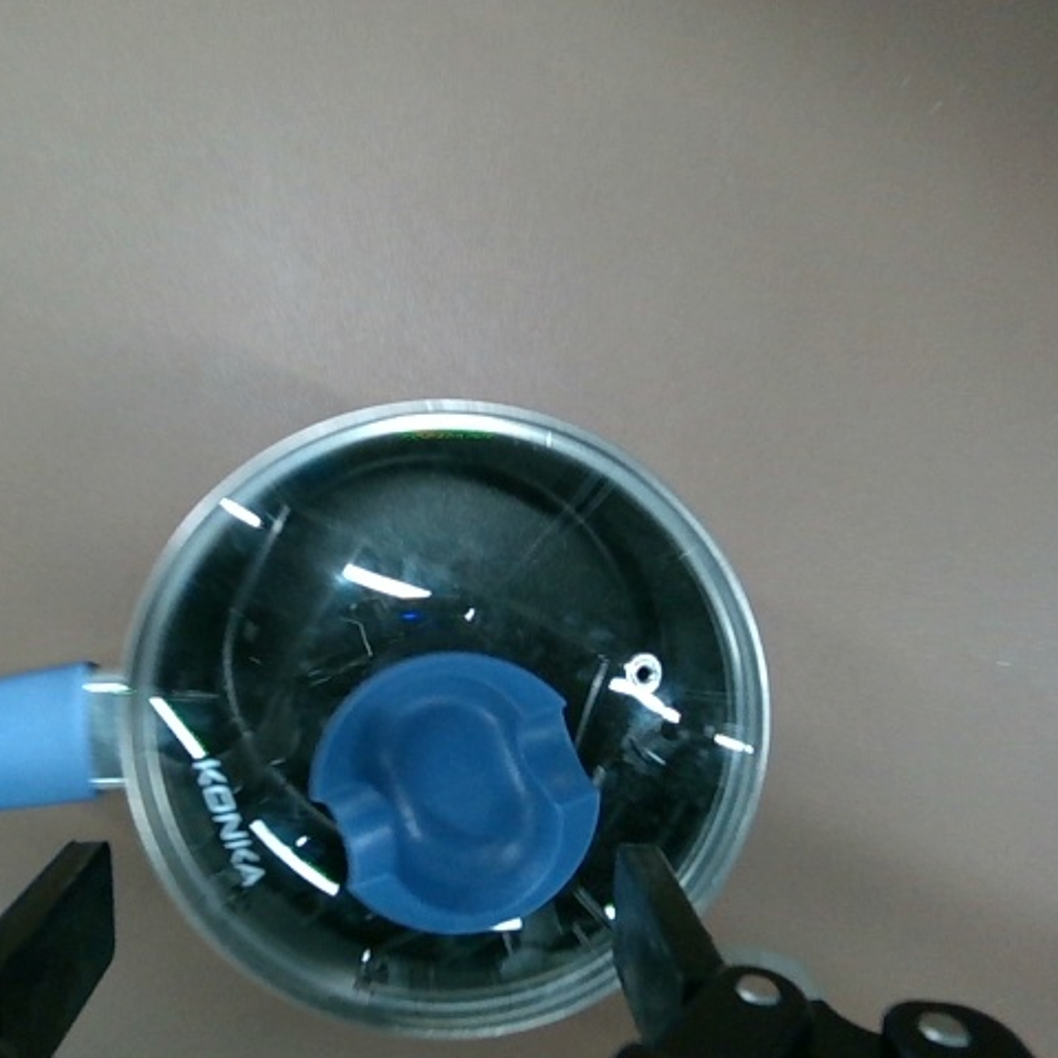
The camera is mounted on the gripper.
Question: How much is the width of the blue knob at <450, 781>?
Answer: 5.5 centimeters

